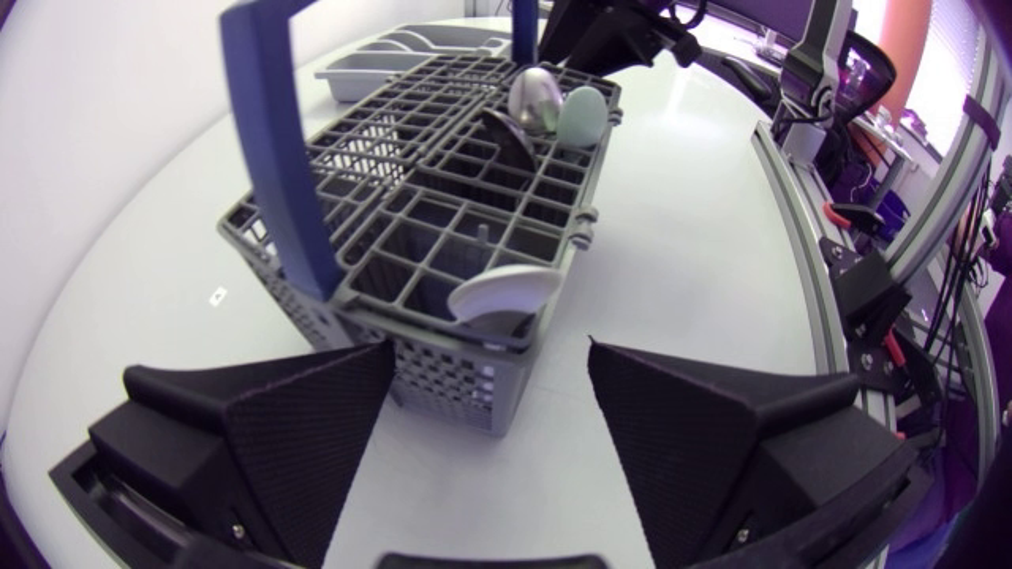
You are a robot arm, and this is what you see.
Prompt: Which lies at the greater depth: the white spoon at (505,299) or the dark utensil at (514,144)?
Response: It's the dark utensil.

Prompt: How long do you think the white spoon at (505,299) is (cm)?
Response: Approximately 2.8 cm.

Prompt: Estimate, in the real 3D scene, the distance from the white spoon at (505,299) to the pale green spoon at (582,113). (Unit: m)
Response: approx 0.099 m

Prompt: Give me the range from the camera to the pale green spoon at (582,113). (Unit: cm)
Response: Around 14.4 cm.

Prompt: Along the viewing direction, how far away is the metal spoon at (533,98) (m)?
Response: 0.156 m.

